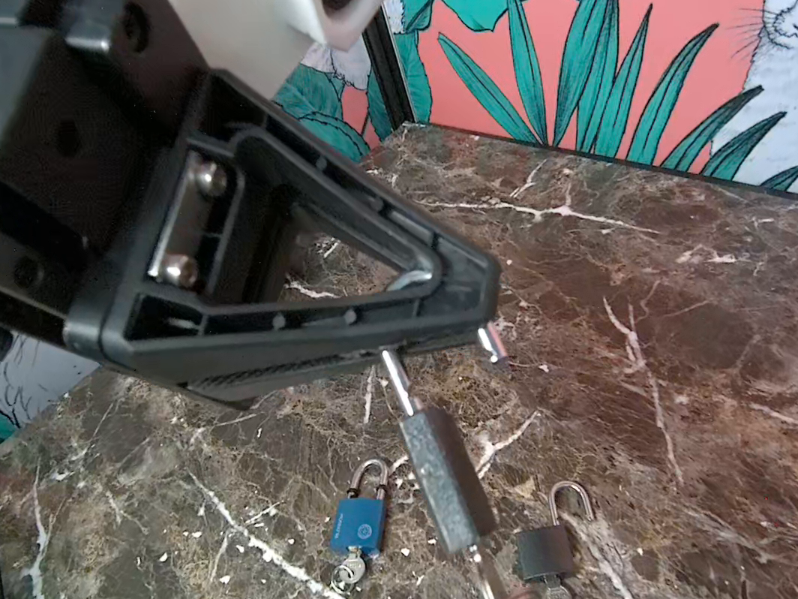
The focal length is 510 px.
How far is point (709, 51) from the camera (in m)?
0.457
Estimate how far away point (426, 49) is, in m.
0.709
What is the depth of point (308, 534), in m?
0.388
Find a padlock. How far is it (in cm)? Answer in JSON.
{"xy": [357, 533], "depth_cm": 36.0}
